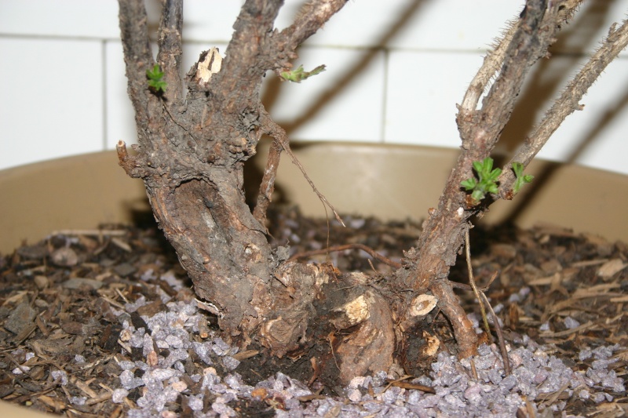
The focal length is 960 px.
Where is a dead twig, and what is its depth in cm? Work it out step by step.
Pixel: (295, 161)
Edge pixels: (261, 113), (343, 226)
Size in the image = sqrt((343 - 261)^2 + (226 - 113)^2) = 140 px
Real size: about 6.1 cm
Depth = focal length * real size / size in the image = 960 * 6.1 / 140 = 41.8 cm
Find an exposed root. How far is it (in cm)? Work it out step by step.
Pixel: (365, 336)
Edge pixels: (359, 375), (370, 290)
Size in the image = sqrt((370 - 359)^2 + (375 - 290)^2) = 86 px
Real size: about 3.8 cm
Depth = focal length * real size / size in the image = 960 * 3.8 / 86 = 42.4 cm
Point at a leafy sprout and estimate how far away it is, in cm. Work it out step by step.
Pixel: (482, 180)
Edge pixels: (472, 202), (492, 158)
Size in the image = sqrt((492 - 472)^2 + (202 - 158)^2) = 48 px
Real size: about 1.9 cm
Depth = focal length * real size / size in the image = 960 * 1.9 / 48 = 38.0 cm
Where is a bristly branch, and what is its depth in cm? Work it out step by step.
Pixel: (487, 70)
Edge pixels: (464, 111), (517, 19)
Size in the image = sqrt((517 - 464)^2 + (111 - 19)^2) = 106 px
Real size: about 4.5 cm
Depth = focal length * real size / size in the image = 960 * 4.5 / 106 = 40.8 cm
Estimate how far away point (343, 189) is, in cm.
62.0
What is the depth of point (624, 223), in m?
0.57
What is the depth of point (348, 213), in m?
0.62
